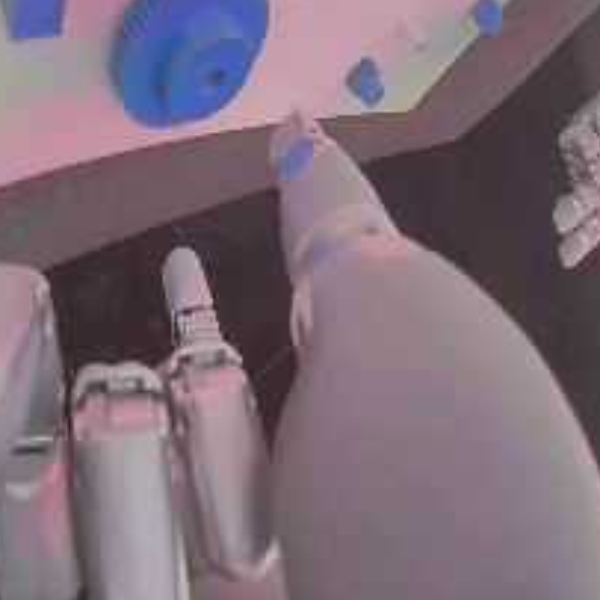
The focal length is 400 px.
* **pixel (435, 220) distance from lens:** 944 mm
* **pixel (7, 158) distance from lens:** 118 mm
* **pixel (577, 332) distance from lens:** 868 mm
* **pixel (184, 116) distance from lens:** 134 mm
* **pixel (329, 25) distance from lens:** 184 mm
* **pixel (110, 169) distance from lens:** 170 mm
